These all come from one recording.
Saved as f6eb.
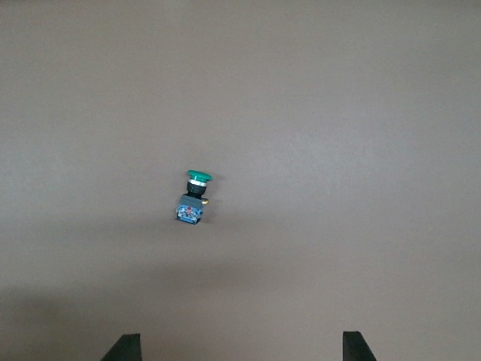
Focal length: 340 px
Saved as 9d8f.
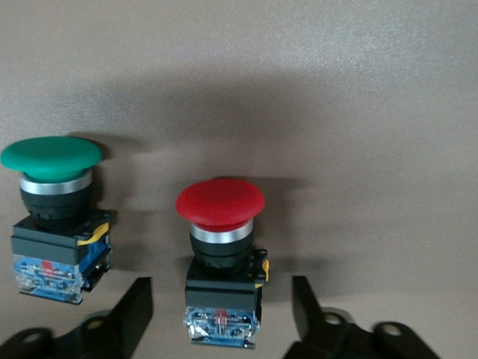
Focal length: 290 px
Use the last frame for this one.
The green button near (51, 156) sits 108 mm from the gripper's fingertips.
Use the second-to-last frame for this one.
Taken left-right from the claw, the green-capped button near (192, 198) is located 93 mm to the left.
